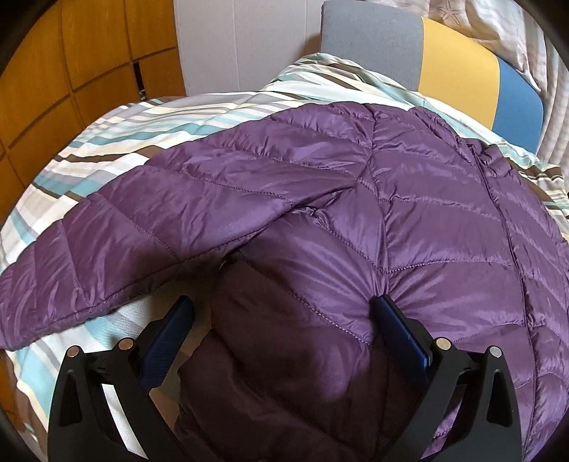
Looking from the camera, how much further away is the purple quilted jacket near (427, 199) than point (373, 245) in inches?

0.8 inches

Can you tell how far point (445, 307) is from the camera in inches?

3.4 inches

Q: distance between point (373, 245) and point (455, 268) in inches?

2.2 inches

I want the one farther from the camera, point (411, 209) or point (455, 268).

point (411, 209)

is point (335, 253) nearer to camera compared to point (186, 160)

yes

